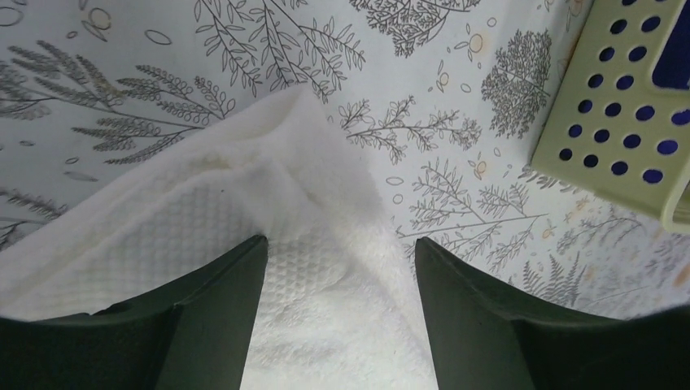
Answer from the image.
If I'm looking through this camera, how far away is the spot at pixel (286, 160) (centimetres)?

14

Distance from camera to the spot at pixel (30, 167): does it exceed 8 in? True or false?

False.

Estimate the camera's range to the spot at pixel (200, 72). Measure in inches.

5

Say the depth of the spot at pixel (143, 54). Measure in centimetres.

13

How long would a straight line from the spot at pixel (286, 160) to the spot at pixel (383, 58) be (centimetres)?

7

